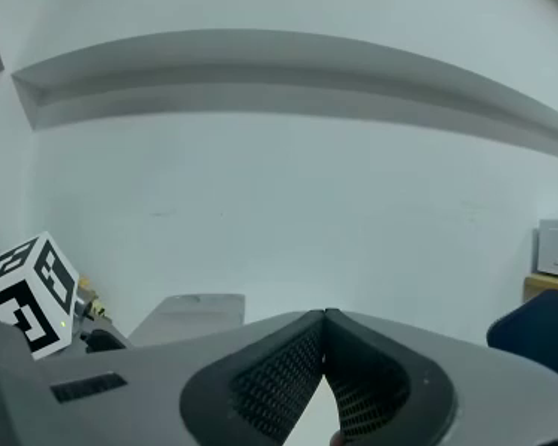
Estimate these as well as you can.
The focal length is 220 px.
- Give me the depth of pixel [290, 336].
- approximately 8.5 centimeters
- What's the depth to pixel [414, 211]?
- approximately 61.4 centimeters
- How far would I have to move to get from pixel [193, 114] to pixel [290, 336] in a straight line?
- approximately 66.4 centimeters
